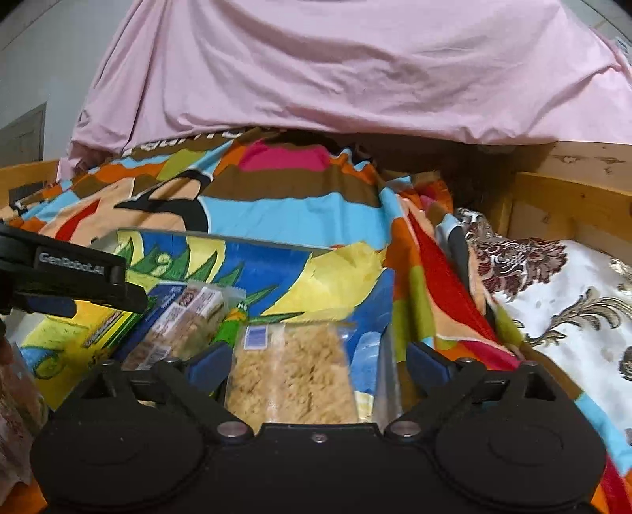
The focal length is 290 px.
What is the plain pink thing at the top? A draped cloth
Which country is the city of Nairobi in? Nairobi is in Kenya.
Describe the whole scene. A black gripper reaches toward a brightly coloured box or tray holding packaged items, including a block of tan food in clear wrap. Behind it is a boldly patterned, multicoloured cloth, with a pink cloth hanging above. A wooden frame and a white fabric with a brown leafy pattern are on the right.
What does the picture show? A black gripper is in front of a colourful box of packaged items, surrounded by draped fabrics.
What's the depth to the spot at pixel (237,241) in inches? 13.0
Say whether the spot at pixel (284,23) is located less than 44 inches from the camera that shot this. yes
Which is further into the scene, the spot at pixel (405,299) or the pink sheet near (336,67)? pink sheet near (336,67)
